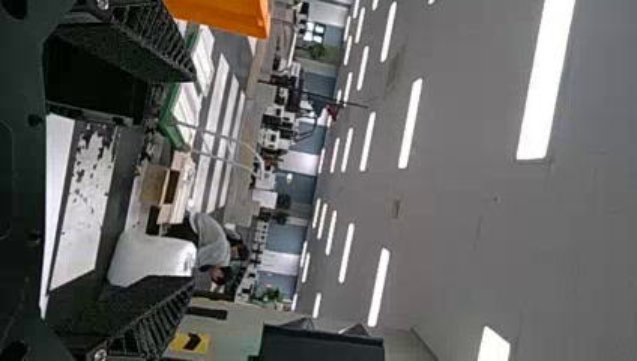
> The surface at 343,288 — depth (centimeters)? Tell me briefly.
Seen from the camera, the surface at 343,288 lies at a depth of 665 cm.
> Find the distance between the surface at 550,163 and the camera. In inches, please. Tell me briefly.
Seen from the camera, the surface at 550,163 lies at a depth of 78 in.
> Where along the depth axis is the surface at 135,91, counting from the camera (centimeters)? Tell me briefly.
The surface at 135,91 is at a depth of 52 cm.
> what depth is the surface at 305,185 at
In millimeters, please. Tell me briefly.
Relative to the camera, the surface at 305,185 sits at a depth of 12980 mm.
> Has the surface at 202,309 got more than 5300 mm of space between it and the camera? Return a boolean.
False
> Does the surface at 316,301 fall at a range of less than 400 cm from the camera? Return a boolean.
False
